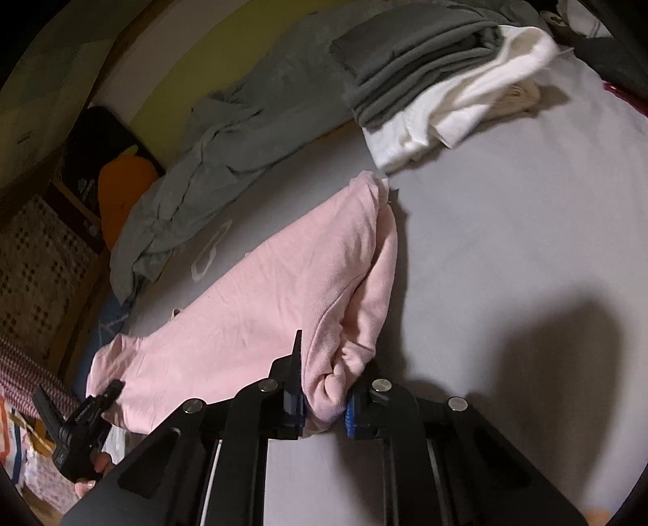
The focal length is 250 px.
Please report the distance between the lens and the spot at pixel (457, 291). Answer in centimetres. Leave out the unit. Answer: 10.9
Which has the larger depth value, the spot at pixel (116, 228) or the spot at pixel (350, 448)? Answer: spot at pixel (116, 228)
Tell me the distance from the camera to the spot at pixel (495, 132). Answer in centimetres. Leave out the unit. Answer: 14.3
Quick one: the spot at pixel (289, 418) or the spot at pixel (461, 212), which is farther out from the camera? Answer: spot at pixel (461, 212)
what depth is the spot at pixel (242, 379) at
Answer in centimetres. Leave out the unit. Answer: 15.3
In the actual world, the spot at pixel (116, 228) is how far from the spot at pixel (457, 291), in centimetres? Leave out the unit. Answer: 120.9
